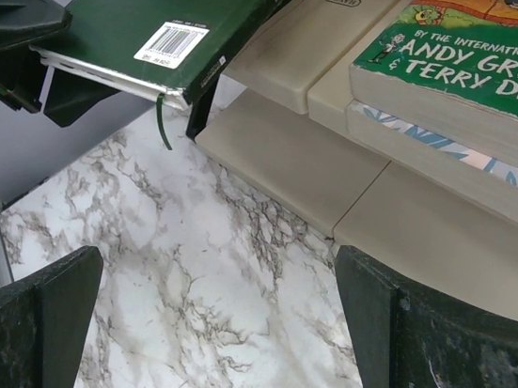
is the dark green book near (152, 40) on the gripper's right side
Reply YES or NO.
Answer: NO
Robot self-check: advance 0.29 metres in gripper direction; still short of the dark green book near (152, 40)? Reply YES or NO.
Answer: NO
